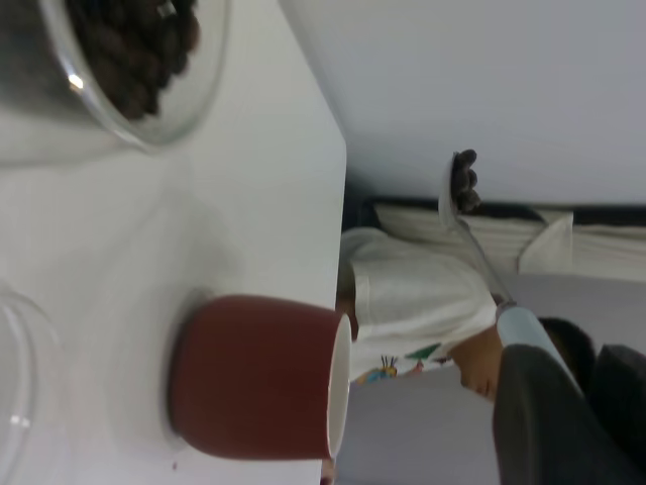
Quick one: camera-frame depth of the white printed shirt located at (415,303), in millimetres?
1214mm
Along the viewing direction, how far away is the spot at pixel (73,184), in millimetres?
237mm
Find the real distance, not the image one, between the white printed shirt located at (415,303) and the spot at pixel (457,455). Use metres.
0.541m
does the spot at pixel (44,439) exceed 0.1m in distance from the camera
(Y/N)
Y
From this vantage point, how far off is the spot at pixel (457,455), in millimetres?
1542mm
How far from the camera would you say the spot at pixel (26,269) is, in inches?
8.4in
